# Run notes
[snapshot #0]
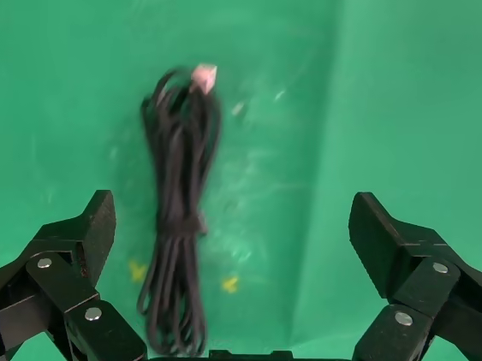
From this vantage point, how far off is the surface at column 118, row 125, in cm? 22.9 centimetres.
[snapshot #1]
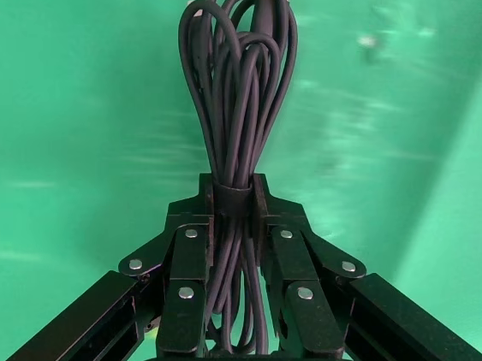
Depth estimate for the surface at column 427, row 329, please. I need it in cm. 8.9 centimetres.
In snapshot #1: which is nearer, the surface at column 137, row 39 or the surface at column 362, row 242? The surface at column 137, row 39.
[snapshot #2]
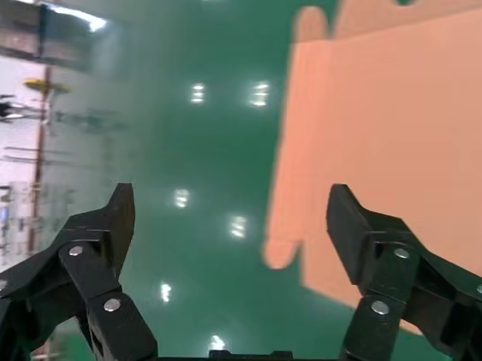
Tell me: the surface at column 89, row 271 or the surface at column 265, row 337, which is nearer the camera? The surface at column 89, row 271.
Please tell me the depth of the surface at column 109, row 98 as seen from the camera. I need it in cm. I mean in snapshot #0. 22.6 centimetres.
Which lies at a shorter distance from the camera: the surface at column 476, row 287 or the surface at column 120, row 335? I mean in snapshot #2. The surface at column 120, row 335.
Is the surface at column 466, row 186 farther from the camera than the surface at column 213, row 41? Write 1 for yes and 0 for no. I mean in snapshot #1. 1
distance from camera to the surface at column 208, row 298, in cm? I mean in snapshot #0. 25.1 centimetres.
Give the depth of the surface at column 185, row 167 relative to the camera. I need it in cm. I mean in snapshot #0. 23.0 centimetres.
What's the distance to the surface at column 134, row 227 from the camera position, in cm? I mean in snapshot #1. 19.2 centimetres.
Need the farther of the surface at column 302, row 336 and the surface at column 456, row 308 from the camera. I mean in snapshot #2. The surface at column 302, row 336.
